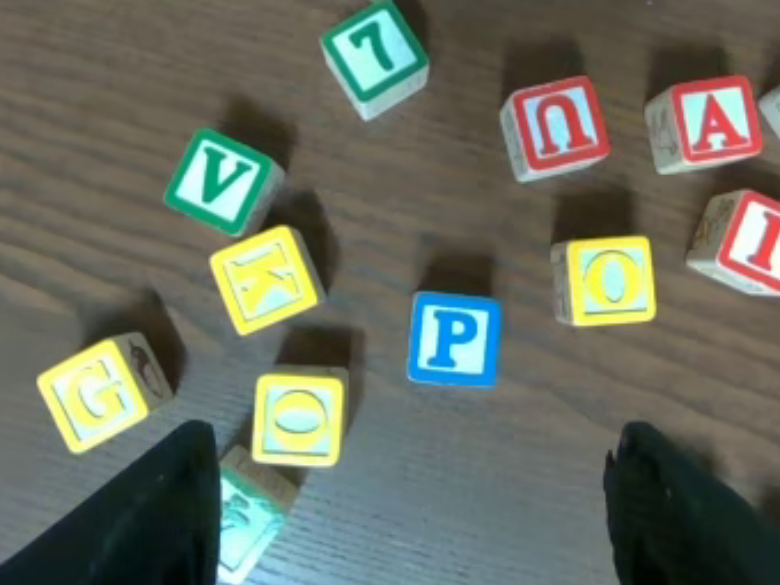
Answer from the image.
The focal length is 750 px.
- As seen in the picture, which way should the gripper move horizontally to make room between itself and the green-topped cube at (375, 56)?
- Right.
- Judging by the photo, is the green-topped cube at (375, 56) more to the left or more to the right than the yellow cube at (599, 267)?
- Left.
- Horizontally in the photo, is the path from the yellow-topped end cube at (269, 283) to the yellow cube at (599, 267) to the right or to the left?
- Right.
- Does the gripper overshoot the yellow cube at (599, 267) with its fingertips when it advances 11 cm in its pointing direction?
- No.
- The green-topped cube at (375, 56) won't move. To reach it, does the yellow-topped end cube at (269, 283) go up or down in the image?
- Up.
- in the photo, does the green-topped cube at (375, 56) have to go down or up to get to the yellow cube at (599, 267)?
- Down.
